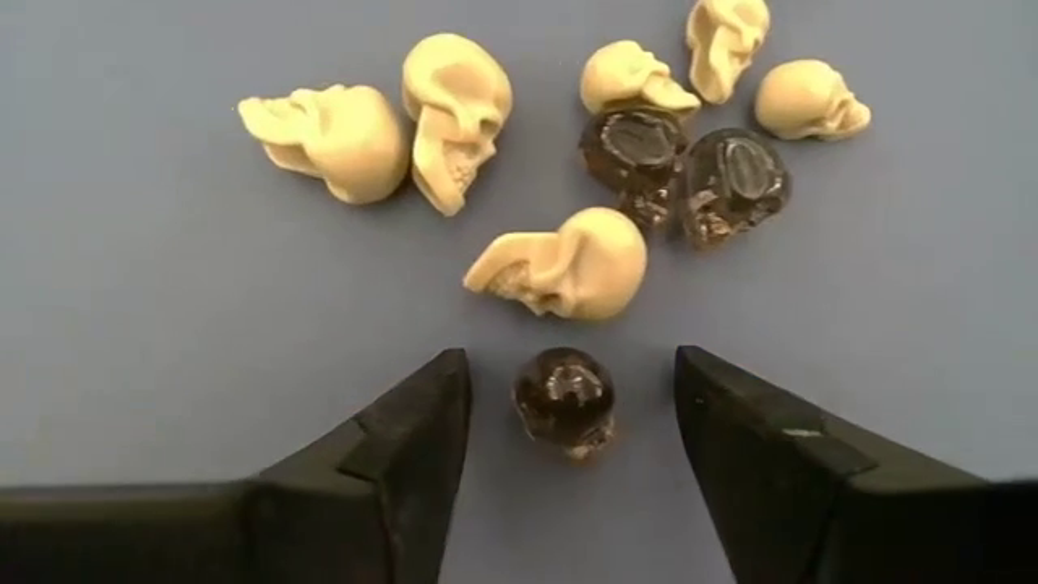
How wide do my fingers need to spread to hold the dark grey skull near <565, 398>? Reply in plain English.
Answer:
Side to side, the width of the dark grey skull near <565, 398> is about 2.0 cm.
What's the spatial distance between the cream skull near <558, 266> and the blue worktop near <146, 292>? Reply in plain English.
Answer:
The cream skull near <558, 266> and the blue worktop sit about 8.5 cm from each other.
